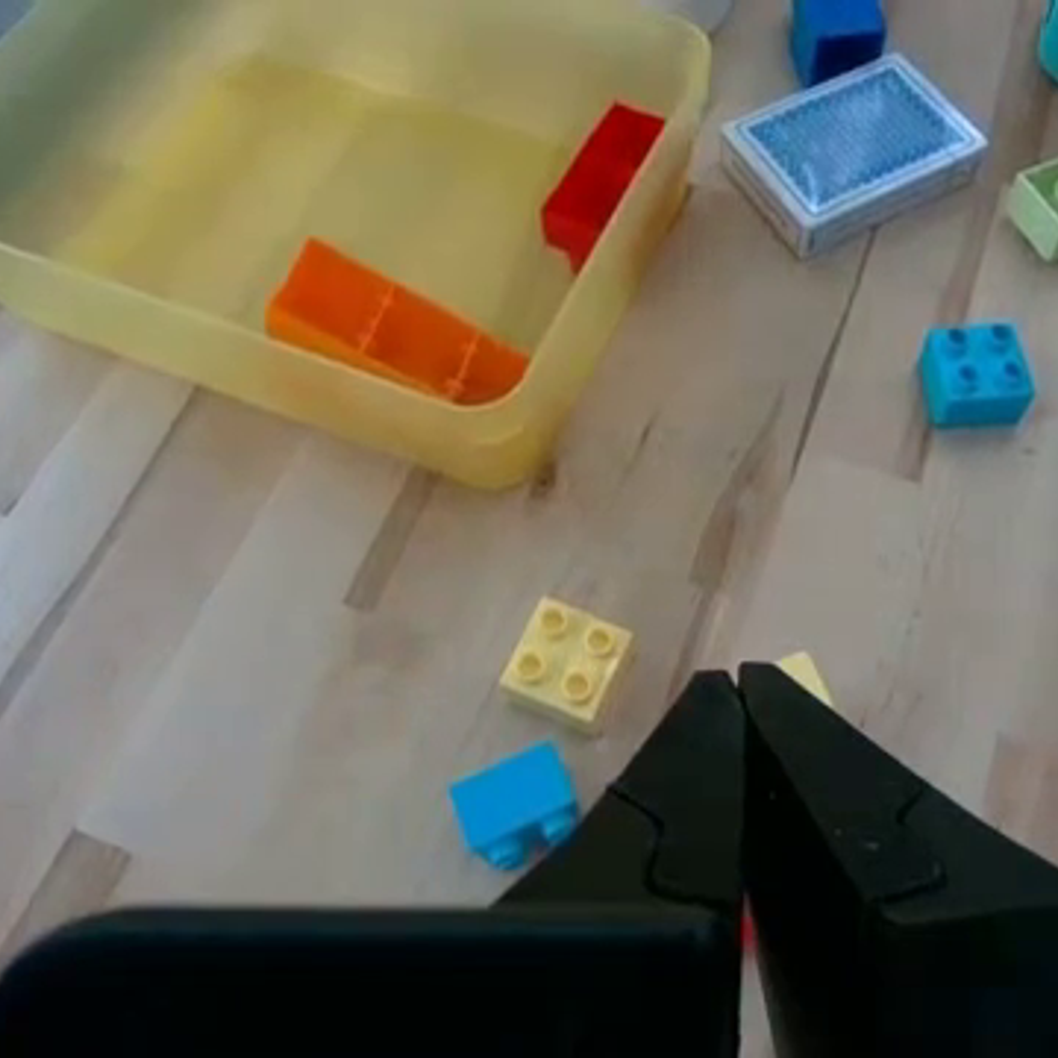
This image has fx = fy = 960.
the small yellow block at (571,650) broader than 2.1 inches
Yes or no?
no
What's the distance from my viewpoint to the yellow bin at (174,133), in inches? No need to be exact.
roughly 17 inches
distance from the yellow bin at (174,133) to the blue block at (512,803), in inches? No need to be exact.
roughly 14 inches
